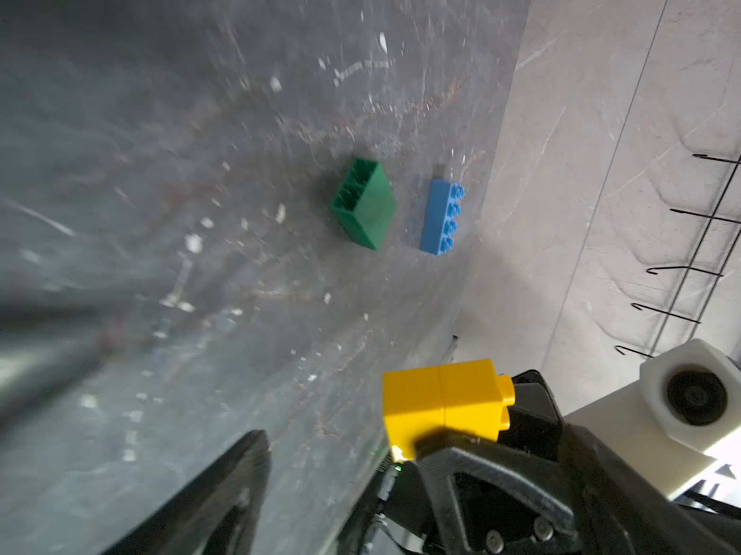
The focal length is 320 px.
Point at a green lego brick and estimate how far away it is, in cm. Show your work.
Pixel: (365, 204)
Edge pixels: (350, 240), (379, 163)
Apparent span = √((379 − 350)² + (240 − 163)²) = 82 px
Real span ≈ 4.3 cm
Depth = focal length × real span / apparent span = 320 × 4.3 / 82 = 16.8 cm
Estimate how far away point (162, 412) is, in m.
0.108
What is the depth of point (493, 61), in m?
0.357
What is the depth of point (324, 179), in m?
0.152
